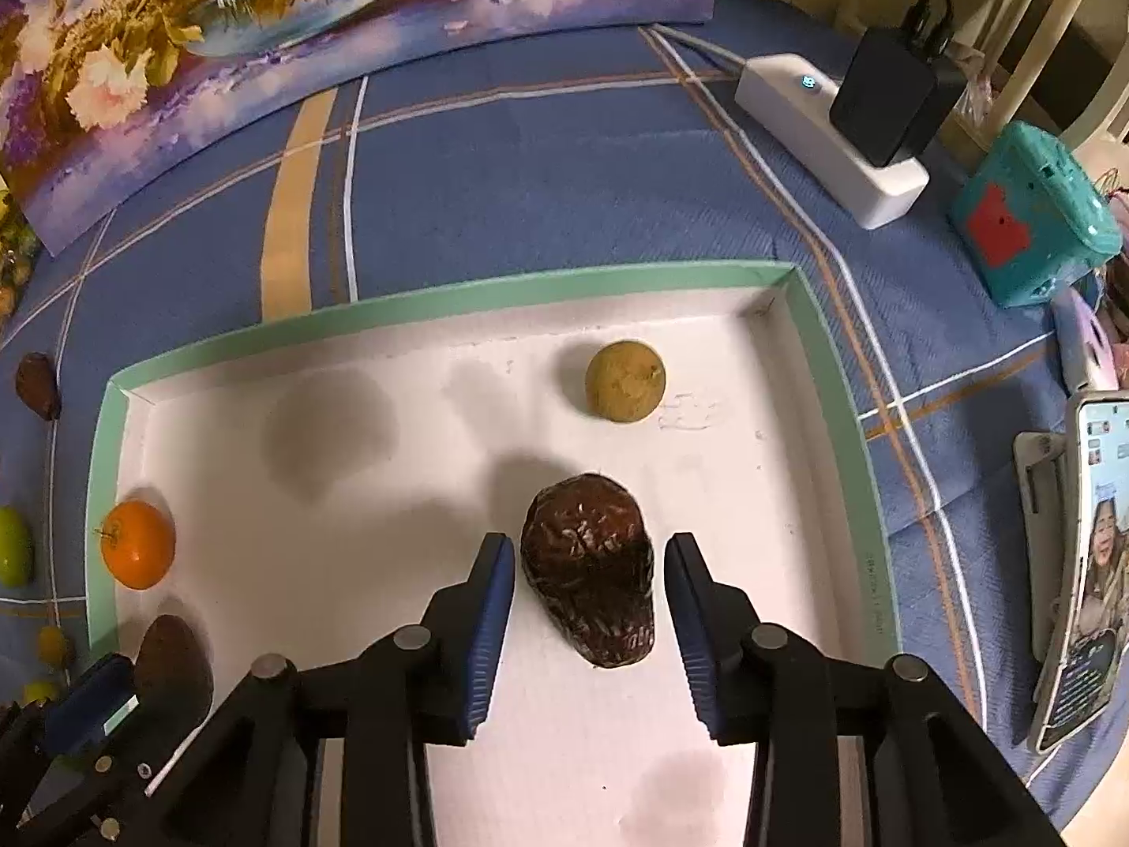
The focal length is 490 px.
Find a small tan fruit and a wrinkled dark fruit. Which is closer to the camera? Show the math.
Small tan fruit: at (624, 382), depth ≈ 14.4 cm
Wrinkled dark fruit: at (592, 579), depth ≈ 12.0 cm
Comparison: 12.0 < 14.4
Answer: wrinkled dark fruit
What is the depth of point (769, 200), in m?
0.200
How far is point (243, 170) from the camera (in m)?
0.208
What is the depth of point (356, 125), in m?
0.213
